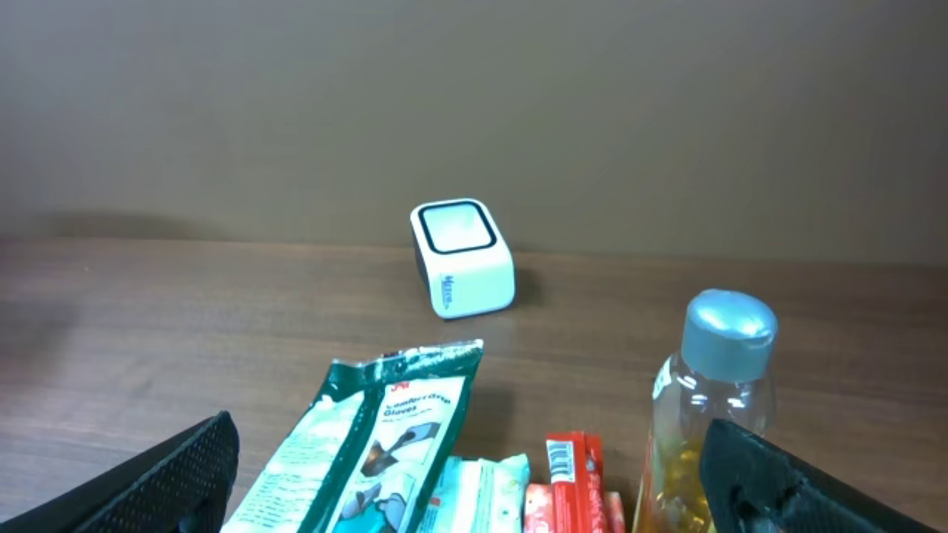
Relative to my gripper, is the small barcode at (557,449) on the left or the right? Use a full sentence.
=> In this image, the small barcode at (557,449) sits on the gripper's right.
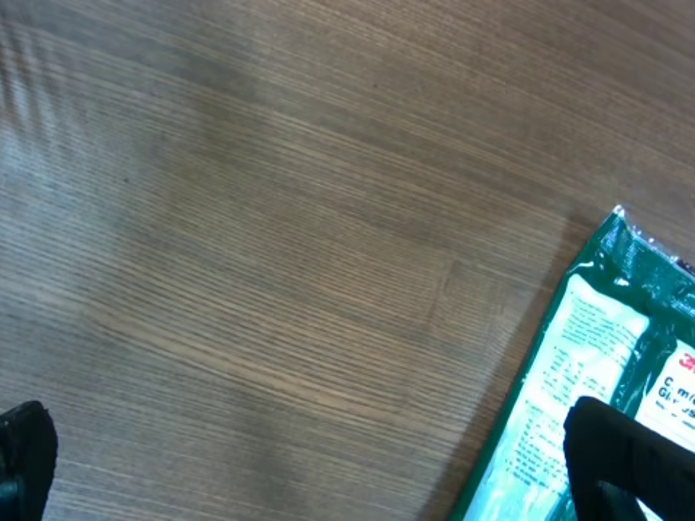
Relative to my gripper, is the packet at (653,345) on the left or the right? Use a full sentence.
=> In this image, the packet at (653,345) sits on the gripper's right.
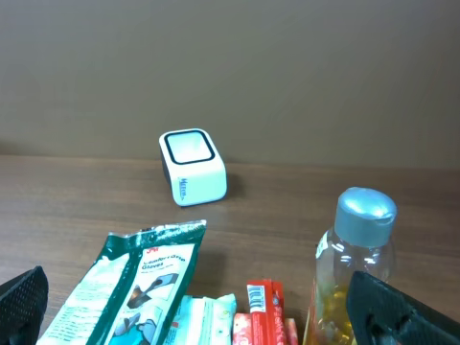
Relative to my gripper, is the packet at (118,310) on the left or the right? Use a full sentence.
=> In this image, the packet at (118,310) sits on the gripper's left.
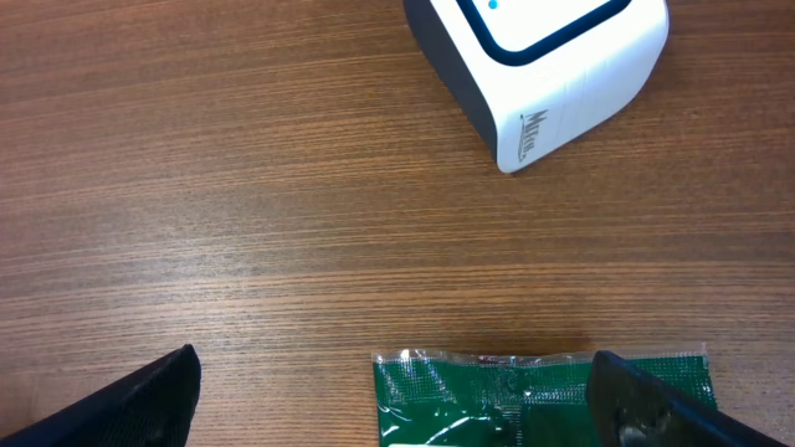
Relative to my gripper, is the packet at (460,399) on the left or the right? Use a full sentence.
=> In this image, the packet at (460,399) sits on the gripper's right.
